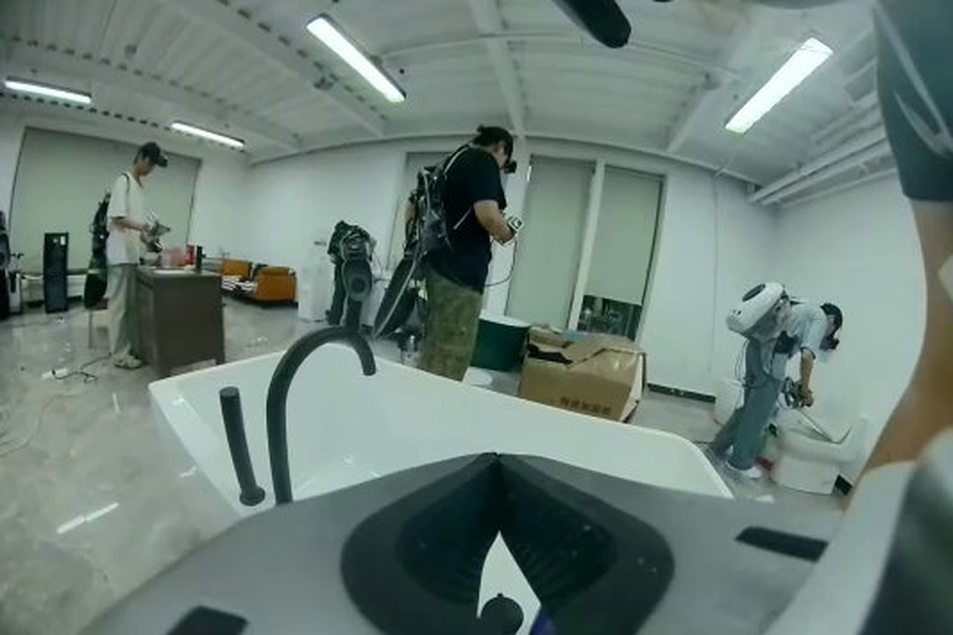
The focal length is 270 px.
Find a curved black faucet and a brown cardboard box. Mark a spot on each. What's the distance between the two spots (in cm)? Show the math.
Curved black faucet: at (278, 419), depth ≈ 25.7 cm
Brown cardboard box: at (581, 374), depth ≈ 174.0 cm
Difference in the image plane ≈ 85.3 cm
Depth difference = 174.0 − 25.7 = 148.3 cm
Straight-line distance = √(difference in the image plane² + depth difference²) = √(85.3² + 148.3²) = 171.1 cm
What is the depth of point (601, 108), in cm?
234.7
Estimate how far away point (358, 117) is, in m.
2.749
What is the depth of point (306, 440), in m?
0.883
